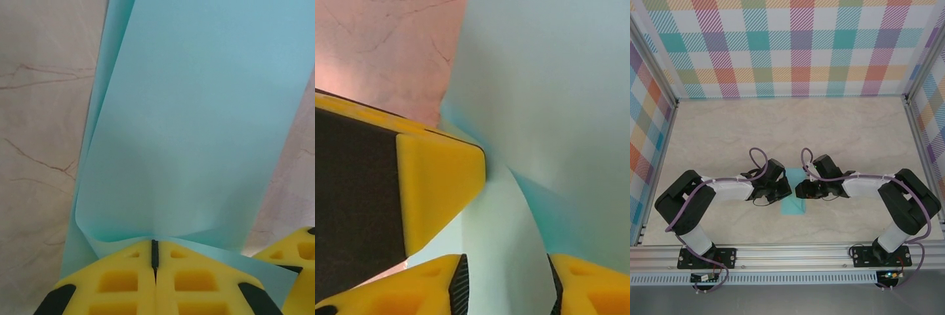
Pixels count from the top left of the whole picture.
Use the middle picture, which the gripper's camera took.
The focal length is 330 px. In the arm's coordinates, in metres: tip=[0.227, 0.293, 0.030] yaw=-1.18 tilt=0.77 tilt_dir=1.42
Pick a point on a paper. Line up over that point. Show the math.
Paper: at (612, 71)
Going straight down, the gripper lands at: (537, 251)
Gap right in the image ≈ 0.022 m
Gap up in the image ≈ 0.055 m
Image right, in the arm's axes = (cos(yaw), sin(yaw)) = (cos(-1.18), sin(-1.18)) = (0.381, -0.925)
Image up, in the arm's axes = (-sin(yaw), cos(yaw)) = (0.925, 0.381)
Move = gap right · image right + gap up · image up = 0.022 · (0.381, -0.925) + 0.055 · (0.925, 0.381) = (0.059, 0.001) m
New position = tip + move = (0.227, 0.293) + (0.059, 0.001) = (0.286, 0.294) m
Length of the move = √(0.059² + 0.001²) = 0.059 m
Lined up to begin with (within 0.02 m)? 0.059 ≥ 0.02, so no
